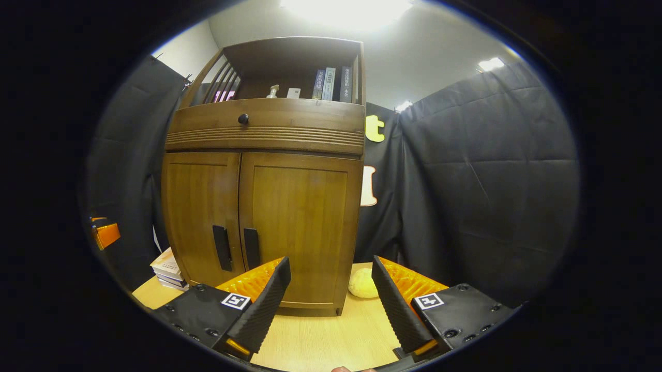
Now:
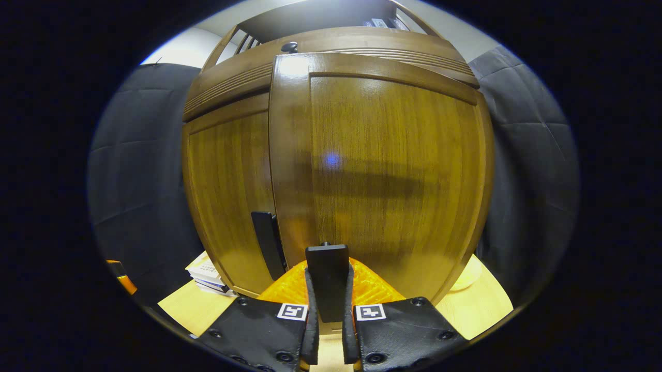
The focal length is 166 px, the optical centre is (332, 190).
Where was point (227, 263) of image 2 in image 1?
[188, 261]
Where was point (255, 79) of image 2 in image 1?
[219, 138]
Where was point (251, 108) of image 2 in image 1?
[215, 160]
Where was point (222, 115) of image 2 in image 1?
[195, 159]
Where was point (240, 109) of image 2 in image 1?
[208, 159]
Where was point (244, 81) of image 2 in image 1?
[212, 137]
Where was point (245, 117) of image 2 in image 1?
[211, 166]
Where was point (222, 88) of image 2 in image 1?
[197, 136]
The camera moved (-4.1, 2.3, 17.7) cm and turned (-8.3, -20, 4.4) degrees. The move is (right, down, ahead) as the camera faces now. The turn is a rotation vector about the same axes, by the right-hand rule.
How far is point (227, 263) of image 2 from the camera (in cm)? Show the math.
Same point in image 1: (188, 261)
Lens distortion: too large to triangulate
Estimated depth ≈ 29.4 cm
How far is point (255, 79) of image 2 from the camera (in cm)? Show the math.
Same point in image 1: (219, 138)
Lens distortion: too large to triangulate
Estimated depth ≈ 17.4 cm
